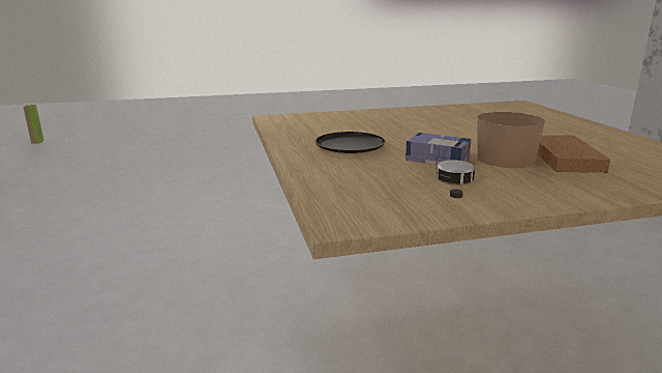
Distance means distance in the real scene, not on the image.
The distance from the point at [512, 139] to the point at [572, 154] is 158 millimetres.
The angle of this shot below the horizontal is 21°.
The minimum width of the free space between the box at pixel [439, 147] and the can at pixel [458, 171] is 44 millimetres.
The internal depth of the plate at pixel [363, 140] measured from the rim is 13 millimetres.
